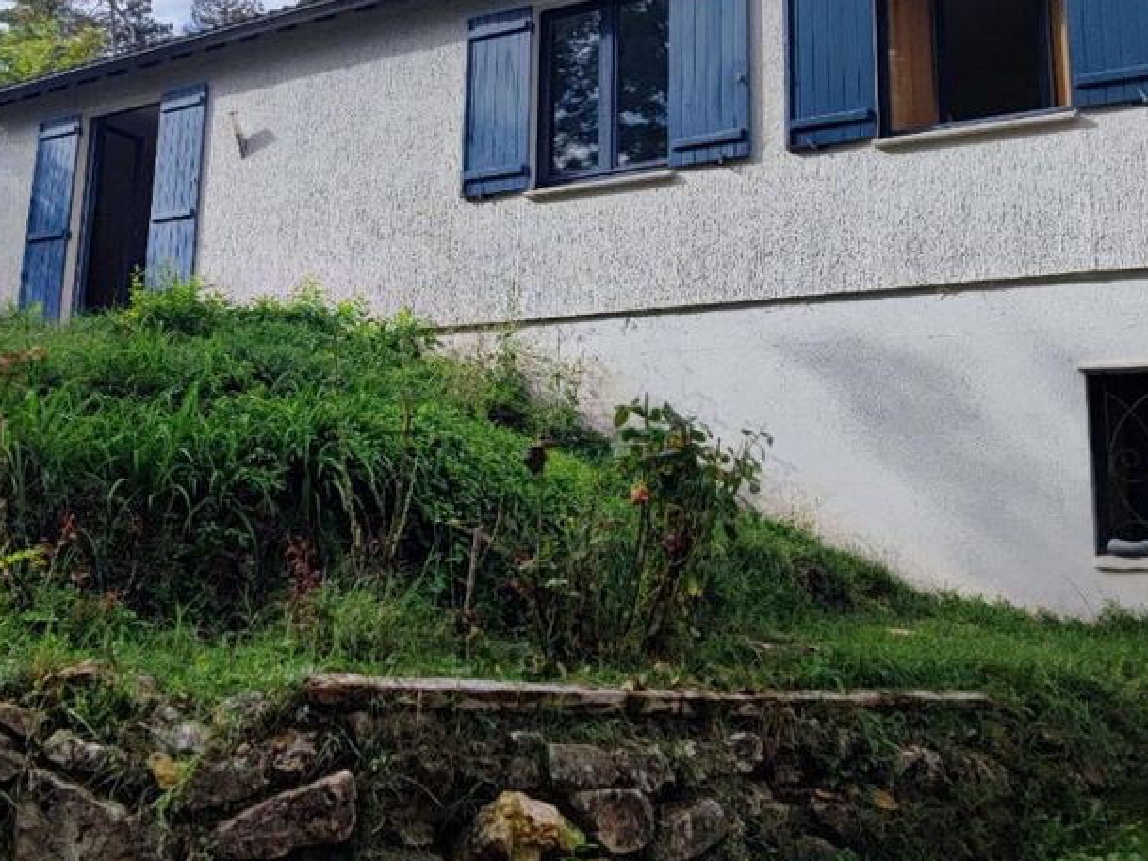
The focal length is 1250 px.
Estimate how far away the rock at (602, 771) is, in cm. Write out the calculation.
Endpoints: (544, 766), (673, 770)
Physical size ~ 33.5 cm
Size in pixels = sqrt((673 - 544)**2 + (770 - 766)**2) = 129 px
Distance = focal length * physical size / size in pixels = 1250 * 33.5 / 129 = 324.6 cm
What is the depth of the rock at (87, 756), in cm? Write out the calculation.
Endpoints: (42, 742), (132, 774)
Physical size ~ 21.6 cm
Size in pixels = sqrt((132 - 42)**2 + (774 - 742)**2) = 96 px
Distance = focal length * physical size / size in pixels = 1250 * 21.6 / 96 = 281.2 cm
